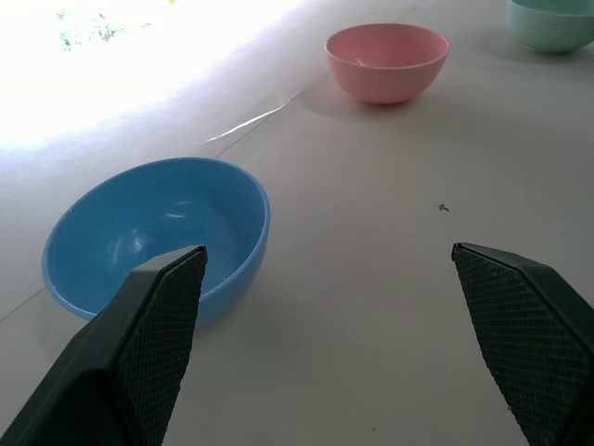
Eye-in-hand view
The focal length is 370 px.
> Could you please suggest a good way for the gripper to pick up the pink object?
Grip one side of its rim gently, with one finger inside and one outside, and lift it straight up.
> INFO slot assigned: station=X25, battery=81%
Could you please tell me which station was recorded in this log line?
The recorded station is X25.
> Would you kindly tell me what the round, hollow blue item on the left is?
It is a blue bowl.
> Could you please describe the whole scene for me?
Three bowls, coloured blue, pink and pale green, sit on a light, smooth surface. Two dark, textured gripper fingers reach in from the bottom corners. Bright light washes out the upper left of the view.
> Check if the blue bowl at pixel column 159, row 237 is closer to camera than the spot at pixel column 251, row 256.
nope
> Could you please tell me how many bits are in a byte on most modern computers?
Eight bits
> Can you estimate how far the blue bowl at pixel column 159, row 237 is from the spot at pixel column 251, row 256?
11 centimeters
